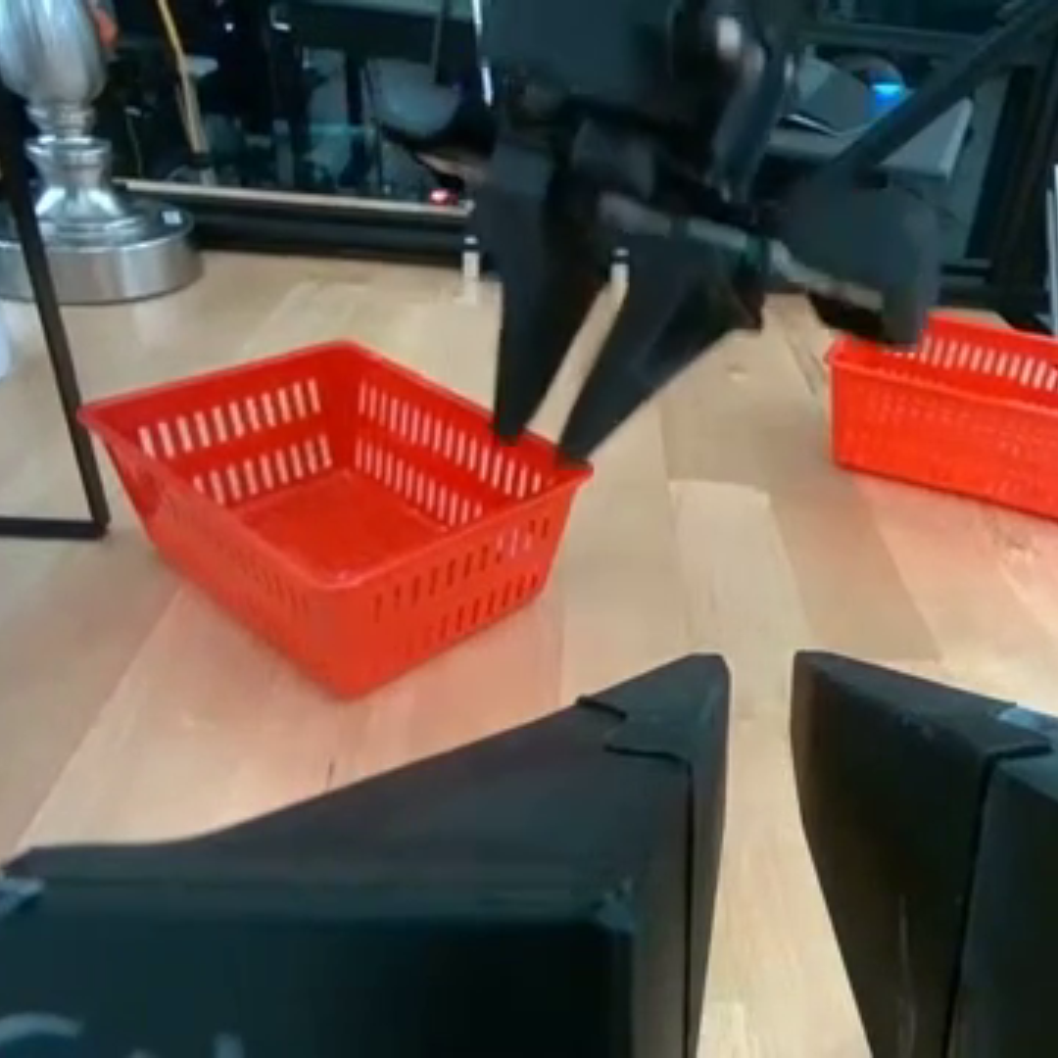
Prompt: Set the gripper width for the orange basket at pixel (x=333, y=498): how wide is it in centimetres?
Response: around 15.9 cm

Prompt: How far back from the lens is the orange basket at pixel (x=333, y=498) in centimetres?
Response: around 40.9 cm

